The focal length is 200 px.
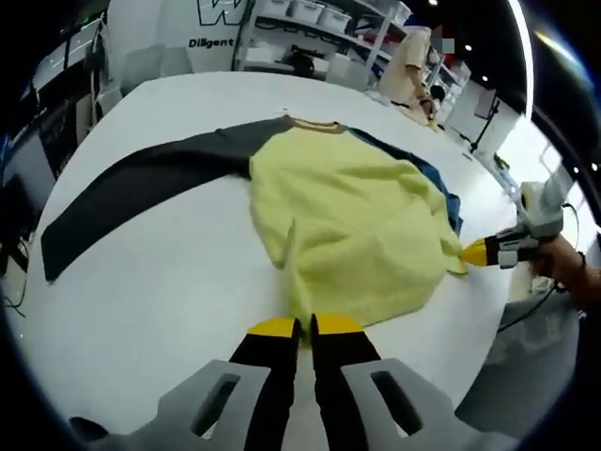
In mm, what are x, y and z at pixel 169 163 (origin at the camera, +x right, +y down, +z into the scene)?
(-164, -74, 192)

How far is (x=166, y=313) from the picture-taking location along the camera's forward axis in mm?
108

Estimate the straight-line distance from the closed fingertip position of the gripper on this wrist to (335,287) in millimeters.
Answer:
26

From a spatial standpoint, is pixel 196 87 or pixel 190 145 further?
pixel 196 87

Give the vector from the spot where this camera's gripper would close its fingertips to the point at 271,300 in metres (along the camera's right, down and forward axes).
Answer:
(-0.022, 0.006, 0.016)

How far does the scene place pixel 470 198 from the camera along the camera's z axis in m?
0.421

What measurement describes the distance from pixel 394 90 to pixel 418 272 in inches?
59.28

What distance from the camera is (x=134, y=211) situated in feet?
0.479

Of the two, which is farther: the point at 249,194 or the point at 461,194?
the point at 461,194

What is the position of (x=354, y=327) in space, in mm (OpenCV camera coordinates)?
(24, 50, 87)

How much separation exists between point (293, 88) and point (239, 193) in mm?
585

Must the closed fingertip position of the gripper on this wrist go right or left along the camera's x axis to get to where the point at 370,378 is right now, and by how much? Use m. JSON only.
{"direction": "right", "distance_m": 0.024}

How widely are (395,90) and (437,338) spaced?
1.544 metres

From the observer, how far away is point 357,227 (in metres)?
0.201

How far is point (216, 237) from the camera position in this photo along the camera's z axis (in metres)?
0.160

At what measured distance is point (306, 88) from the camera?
0.626 meters

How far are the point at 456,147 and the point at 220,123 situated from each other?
56.10 inches

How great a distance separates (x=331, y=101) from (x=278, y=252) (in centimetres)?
60.0

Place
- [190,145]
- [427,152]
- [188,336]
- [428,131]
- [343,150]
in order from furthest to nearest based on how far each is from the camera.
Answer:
[428,131] > [427,152] > [343,150] > [190,145] > [188,336]

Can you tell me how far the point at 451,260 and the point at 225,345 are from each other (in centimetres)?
28.1

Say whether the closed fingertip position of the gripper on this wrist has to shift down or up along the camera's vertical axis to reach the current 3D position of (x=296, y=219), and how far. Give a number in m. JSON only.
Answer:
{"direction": "up", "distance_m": 0.056}

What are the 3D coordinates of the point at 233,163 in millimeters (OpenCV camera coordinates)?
(-81, -71, 210)

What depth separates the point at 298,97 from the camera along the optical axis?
50.4cm

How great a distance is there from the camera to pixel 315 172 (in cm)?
24.4

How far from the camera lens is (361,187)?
0.839 feet

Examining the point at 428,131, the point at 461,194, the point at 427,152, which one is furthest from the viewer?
the point at 428,131

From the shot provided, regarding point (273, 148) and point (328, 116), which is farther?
point (328, 116)
